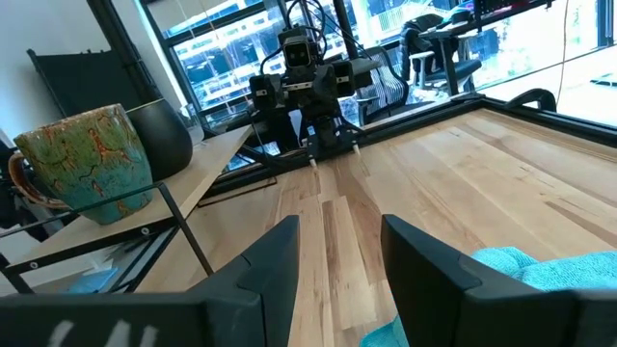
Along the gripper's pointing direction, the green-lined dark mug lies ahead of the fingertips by 0.195 meters.
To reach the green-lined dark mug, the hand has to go left.
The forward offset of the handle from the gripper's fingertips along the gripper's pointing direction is 0.215 meters.
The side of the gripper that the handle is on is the left.
